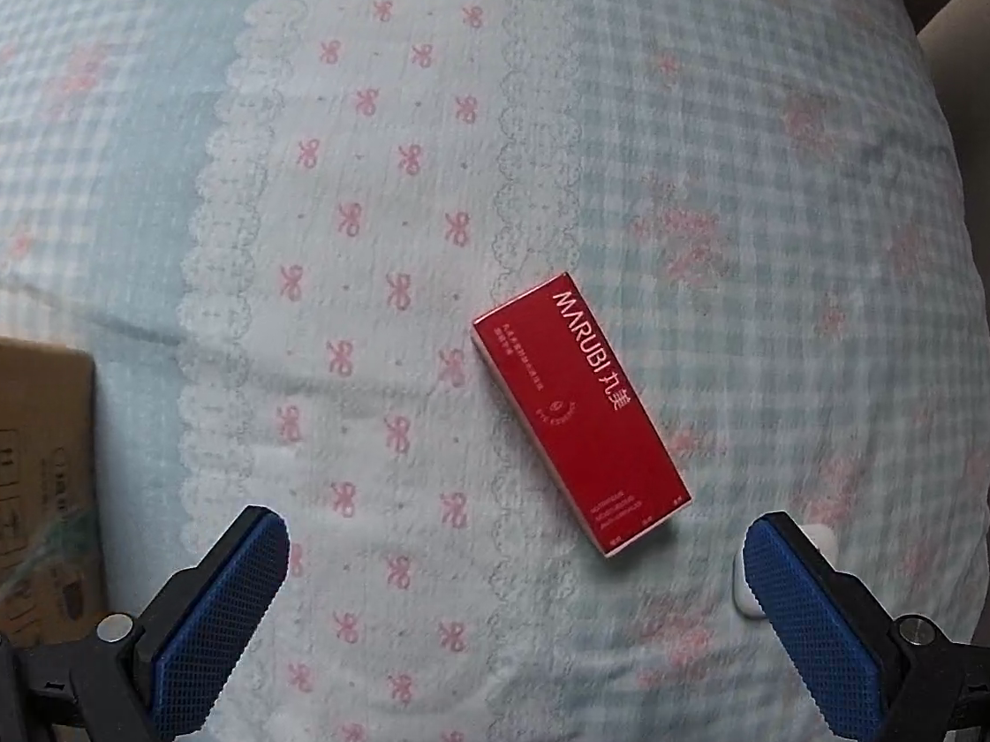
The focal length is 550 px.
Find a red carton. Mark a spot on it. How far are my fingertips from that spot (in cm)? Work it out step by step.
Where the fingertips would meet: at (519, 500), depth ~ 13.1 cm
Red carton: at (581, 424), depth ~ 19.9 cm
Forward = object depth - fingertip depth = 19.9 - 13.1 = 6.8 cm
Right of the fingertips ~ 2.3 cm
Down from the fingertips ~ -1.1 cm
Total distance = sqrt(forward**2 + right**2 + down**2) = sqrt(6.8**2 + 2.3**2 + (-1.1)**2) = 7.3 cm
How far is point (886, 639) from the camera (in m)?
0.06
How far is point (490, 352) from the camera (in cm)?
19.7
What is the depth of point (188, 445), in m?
0.21
